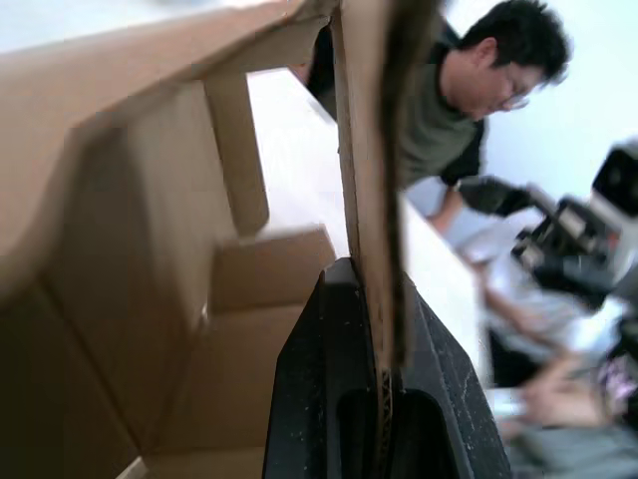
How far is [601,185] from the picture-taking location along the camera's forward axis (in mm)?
257

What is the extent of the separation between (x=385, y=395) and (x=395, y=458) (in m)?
0.011

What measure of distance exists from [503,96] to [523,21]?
15.4cm

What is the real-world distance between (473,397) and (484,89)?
0.964 metres

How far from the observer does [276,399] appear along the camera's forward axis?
0.060 m

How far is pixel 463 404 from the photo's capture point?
6.1cm

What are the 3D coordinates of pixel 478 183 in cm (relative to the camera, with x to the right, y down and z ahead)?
(11.3, -3.9, 27.8)

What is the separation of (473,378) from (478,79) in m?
0.961

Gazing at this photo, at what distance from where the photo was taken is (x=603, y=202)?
0.258 metres

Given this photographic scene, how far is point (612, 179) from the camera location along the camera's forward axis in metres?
0.251

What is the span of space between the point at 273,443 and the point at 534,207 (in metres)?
0.282

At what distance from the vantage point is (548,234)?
27.3 cm

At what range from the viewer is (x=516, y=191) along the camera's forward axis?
0.924 ft

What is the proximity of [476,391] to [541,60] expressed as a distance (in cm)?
99.2

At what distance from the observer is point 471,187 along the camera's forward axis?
28.0 centimetres

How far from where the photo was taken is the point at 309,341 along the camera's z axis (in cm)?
6.8

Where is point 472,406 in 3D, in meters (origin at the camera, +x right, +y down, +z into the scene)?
(0.024, 0.026, 0.061)

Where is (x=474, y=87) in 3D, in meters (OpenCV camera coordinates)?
(0.351, -0.345, 0.889)
